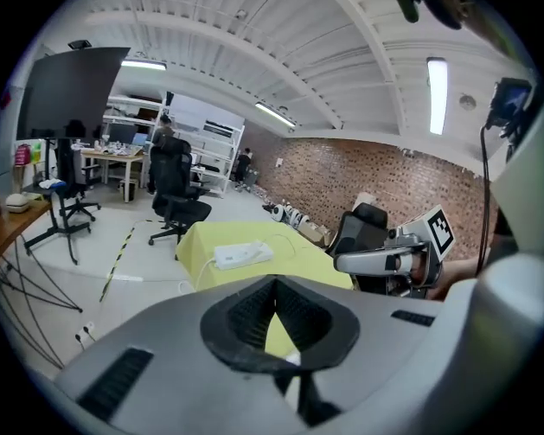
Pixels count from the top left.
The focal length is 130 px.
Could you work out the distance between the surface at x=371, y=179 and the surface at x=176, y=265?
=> 3.22 meters.
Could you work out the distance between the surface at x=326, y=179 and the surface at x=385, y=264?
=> 3.11 meters.
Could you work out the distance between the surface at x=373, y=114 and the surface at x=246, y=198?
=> 3.99 meters.
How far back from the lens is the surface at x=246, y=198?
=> 4.23 meters.
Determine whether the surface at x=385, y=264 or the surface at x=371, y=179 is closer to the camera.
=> The surface at x=385, y=264.
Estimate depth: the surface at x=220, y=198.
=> 3.32 meters.
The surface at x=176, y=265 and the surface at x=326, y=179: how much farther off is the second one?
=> 1.81 meters.
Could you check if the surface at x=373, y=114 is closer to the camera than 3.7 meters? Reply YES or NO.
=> YES.
